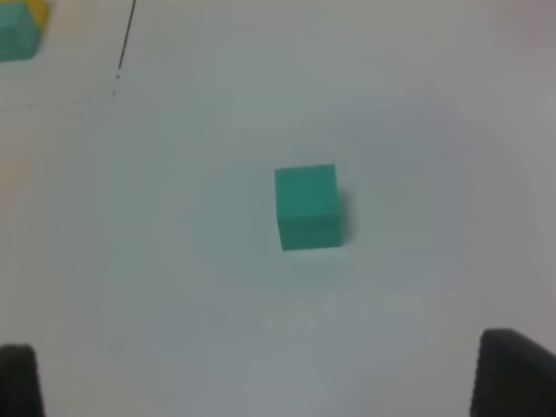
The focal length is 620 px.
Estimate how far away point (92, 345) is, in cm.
39.5
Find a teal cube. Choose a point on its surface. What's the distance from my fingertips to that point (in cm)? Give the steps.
Where the fingertips would meet: at (243, 365), depth ≈ 12.0 cm
Teal cube: at (309, 215), depth ≈ 38.9 cm
Ahead = object depth − fingertip depth = 38.9 − 12.0 = 26.9 cm
Right of the fingertips ≈ 4.6 cm
Down from the fingertips ≈ -2.7 cm
Straight-line distance = √(ahead² + right² + down²) = √(26.9² + 4.6² + (-2.7)²) = 27.4 cm
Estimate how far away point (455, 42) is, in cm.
52.2
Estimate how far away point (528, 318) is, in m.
0.369
